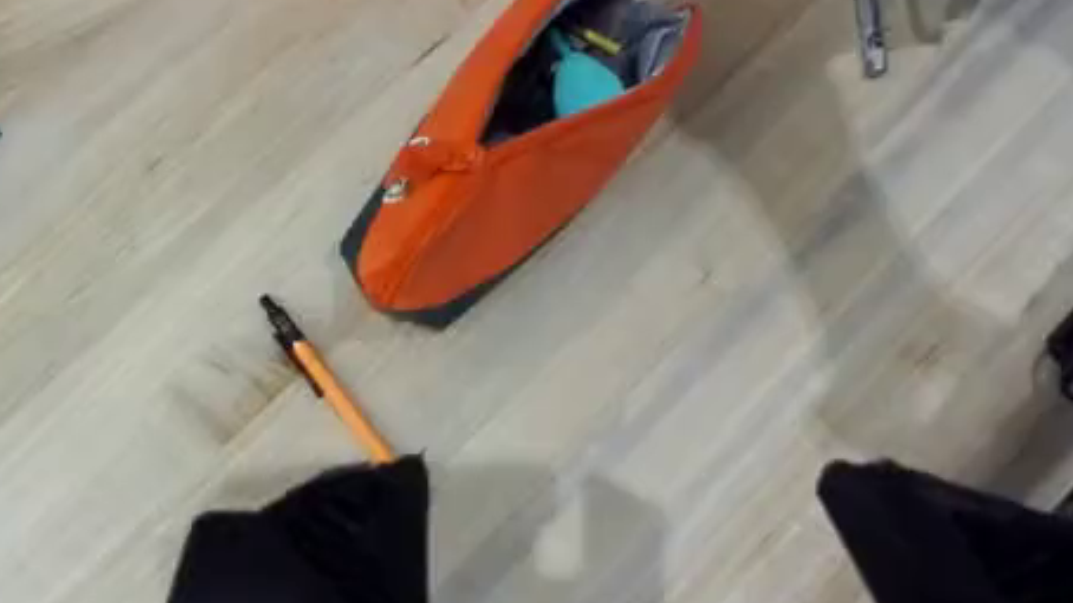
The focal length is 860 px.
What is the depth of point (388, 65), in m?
0.507
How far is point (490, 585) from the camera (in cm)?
47.1
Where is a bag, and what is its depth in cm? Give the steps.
Location: (502, 166)
Opposite edges: (446, 87), (587, 199)
Apparent size = √((587 − 446)² + (199 − 87)²) = 180 px
True size ≈ 9.3 cm
Distance = focal length × true size / apparent size = 860 × 9.3 / 180 = 44.4 cm
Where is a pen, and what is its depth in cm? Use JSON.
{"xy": [287, 334], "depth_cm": 47.3}
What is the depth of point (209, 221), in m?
0.487
